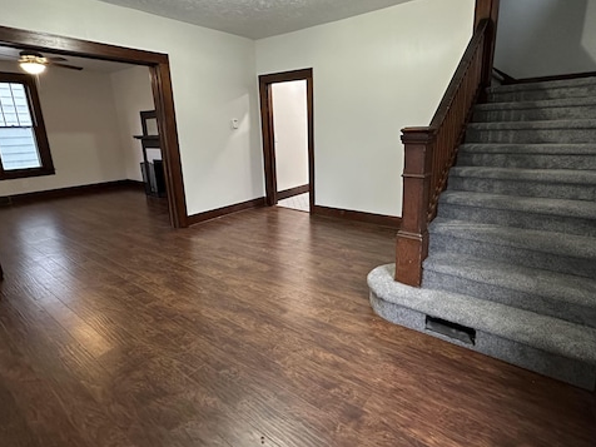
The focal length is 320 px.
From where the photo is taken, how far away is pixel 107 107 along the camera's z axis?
6.94 metres

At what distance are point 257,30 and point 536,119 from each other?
3.40 meters

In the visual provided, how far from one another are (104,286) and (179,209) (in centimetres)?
155

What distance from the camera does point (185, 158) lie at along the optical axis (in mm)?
4047

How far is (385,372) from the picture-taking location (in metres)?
1.68

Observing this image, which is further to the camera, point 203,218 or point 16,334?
point 203,218

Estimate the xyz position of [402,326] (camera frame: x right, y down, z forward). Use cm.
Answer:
(67, 64, 203)

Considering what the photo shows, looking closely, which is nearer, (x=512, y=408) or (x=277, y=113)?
(x=512, y=408)

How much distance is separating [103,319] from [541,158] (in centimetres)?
340

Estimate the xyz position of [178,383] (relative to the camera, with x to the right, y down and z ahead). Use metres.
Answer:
(-0.60, 0.80, 1.68)

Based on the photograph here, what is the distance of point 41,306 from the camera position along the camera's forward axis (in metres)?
2.43

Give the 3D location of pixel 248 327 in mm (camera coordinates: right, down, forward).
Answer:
(-313, 661, 2100)

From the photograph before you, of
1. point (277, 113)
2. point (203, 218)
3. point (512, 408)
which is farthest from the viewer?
point (277, 113)

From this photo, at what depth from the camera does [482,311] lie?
179 cm

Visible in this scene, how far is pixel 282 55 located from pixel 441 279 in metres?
3.74

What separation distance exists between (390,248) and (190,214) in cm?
257

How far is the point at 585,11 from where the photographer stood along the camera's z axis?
3.69 meters

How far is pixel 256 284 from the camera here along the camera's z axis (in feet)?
8.67

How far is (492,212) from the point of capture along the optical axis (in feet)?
7.24

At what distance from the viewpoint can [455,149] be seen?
2.59 metres

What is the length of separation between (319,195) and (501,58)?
315cm

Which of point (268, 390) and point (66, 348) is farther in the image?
point (66, 348)

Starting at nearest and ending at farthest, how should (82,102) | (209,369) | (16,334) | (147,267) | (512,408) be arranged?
(512,408), (209,369), (16,334), (147,267), (82,102)
